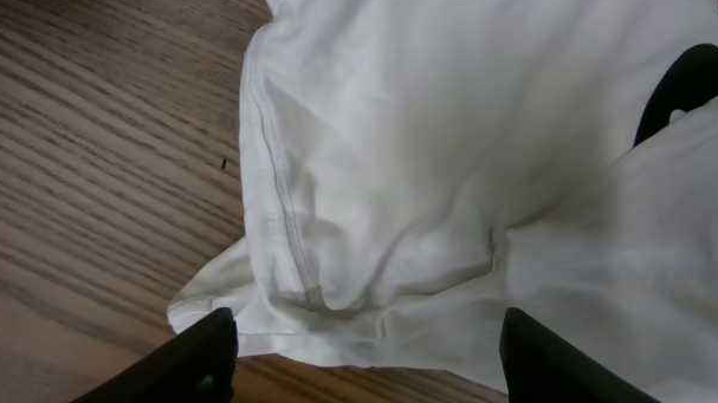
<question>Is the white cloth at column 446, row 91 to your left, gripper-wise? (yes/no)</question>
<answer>No</answer>
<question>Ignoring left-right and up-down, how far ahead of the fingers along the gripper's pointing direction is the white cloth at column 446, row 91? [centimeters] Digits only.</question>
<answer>7.4</answer>
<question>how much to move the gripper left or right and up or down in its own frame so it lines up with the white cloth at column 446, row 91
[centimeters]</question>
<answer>right by 2.8; up by 4.3</answer>
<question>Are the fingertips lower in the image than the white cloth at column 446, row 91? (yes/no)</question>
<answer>Yes</answer>
